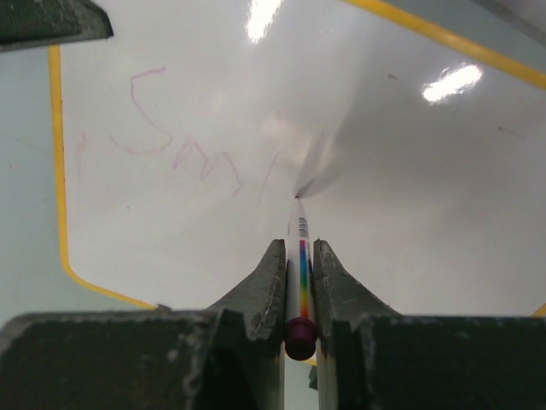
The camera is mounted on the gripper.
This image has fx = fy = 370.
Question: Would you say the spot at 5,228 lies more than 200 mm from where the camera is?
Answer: Yes.

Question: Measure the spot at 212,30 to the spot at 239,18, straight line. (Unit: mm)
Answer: Around 15 mm.

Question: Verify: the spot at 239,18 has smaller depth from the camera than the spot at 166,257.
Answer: Yes.

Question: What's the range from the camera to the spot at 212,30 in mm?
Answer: Around 183 mm.

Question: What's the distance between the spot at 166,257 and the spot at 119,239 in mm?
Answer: Around 36 mm.

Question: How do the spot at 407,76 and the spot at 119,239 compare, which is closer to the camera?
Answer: The spot at 407,76.

